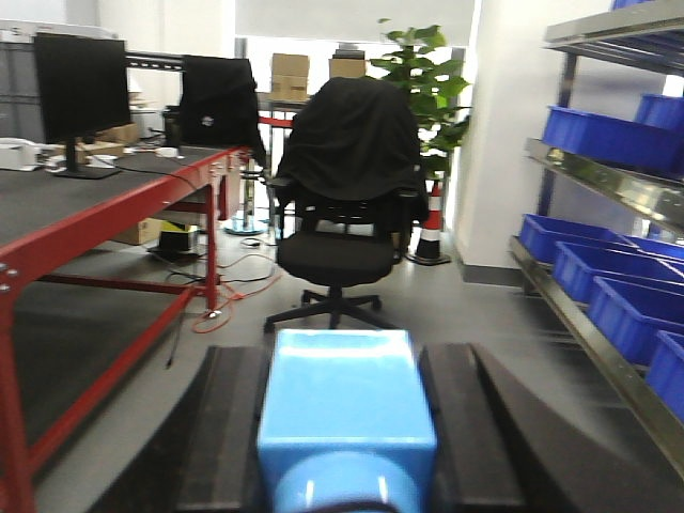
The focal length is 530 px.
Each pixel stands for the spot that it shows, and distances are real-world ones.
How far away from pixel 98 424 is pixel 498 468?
1.926 meters

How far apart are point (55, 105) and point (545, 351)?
6.785ft

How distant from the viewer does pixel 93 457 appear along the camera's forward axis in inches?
62.73

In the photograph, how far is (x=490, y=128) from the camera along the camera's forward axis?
2.736 metres

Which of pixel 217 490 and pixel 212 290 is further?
pixel 212 290

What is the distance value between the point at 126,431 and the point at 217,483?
1.861 metres

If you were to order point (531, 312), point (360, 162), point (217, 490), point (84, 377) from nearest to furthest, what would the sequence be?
point (217, 490), point (84, 377), point (360, 162), point (531, 312)

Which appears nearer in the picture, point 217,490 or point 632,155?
point 217,490

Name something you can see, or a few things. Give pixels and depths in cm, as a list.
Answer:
- dark jacket (348, 139): 230.0 cm
- office chair (337, 250): 214.6 cm
- blue block (344, 402): 8.8 cm
- potted plant (422, 75): 312.5 cm

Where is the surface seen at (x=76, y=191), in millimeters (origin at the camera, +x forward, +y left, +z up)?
(1627, 796, 144)

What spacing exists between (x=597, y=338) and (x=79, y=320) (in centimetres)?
208.5

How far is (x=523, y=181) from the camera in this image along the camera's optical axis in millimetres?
2779

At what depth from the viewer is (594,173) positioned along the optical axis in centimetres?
184.7

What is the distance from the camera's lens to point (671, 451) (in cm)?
124.1

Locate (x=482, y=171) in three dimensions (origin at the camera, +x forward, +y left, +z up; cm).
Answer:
(280.6, -75.0, 35.7)

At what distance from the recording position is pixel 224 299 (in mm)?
2654

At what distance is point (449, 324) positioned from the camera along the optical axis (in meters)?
2.500

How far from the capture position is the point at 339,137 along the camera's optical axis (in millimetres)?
2316
